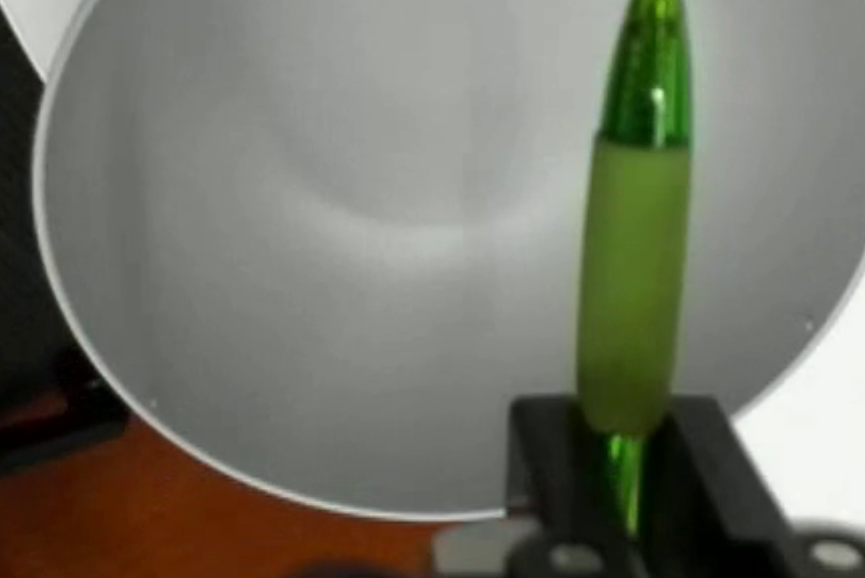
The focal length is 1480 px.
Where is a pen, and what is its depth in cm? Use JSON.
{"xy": [638, 270], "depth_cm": 16.0}
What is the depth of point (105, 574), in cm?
159.0
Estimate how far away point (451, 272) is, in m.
0.361
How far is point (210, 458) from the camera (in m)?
0.322
